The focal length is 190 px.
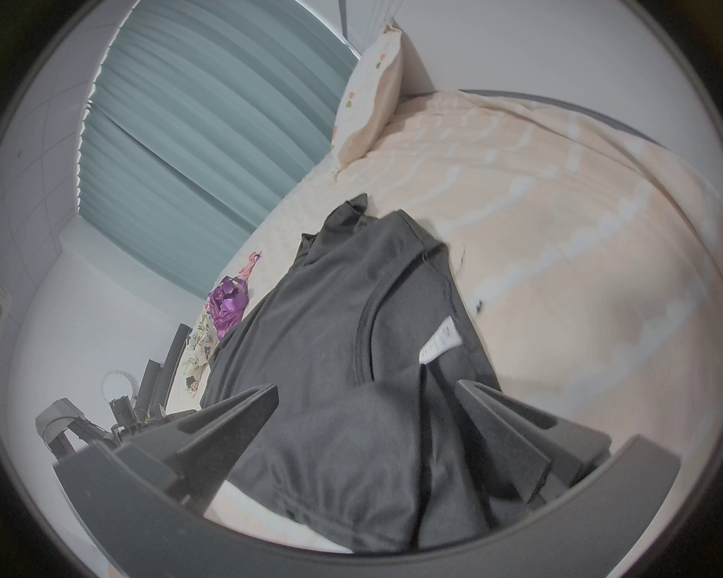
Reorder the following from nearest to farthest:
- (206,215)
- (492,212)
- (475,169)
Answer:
(492,212) < (475,169) < (206,215)

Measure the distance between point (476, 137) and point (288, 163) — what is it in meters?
1.486

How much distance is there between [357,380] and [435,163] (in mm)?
282

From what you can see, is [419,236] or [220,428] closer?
[220,428]

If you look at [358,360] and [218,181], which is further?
[218,181]

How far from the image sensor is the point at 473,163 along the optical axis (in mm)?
186

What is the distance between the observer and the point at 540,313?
0.087 metres

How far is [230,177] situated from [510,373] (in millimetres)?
1906

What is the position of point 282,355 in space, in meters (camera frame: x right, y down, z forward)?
(-0.099, 0.084, 0.231)

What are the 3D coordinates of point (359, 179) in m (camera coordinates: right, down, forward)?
(-0.002, -0.230, 0.376)

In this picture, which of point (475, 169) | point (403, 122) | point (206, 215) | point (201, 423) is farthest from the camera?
point (206, 215)

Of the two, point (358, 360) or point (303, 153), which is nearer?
point (358, 360)

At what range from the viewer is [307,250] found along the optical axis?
300 millimetres

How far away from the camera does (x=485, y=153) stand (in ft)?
0.594

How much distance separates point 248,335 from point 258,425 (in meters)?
0.291

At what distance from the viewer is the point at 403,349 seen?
0.136 meters

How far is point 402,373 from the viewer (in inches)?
4.79

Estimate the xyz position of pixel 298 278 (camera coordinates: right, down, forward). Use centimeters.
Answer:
(-8.9, -1.5, 27.3)

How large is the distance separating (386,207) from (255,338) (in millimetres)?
295

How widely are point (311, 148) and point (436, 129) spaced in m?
1.280

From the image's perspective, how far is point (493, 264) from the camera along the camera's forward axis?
4.87 inches

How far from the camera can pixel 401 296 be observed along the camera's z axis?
0.523 ft

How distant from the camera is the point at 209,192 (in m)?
1.328
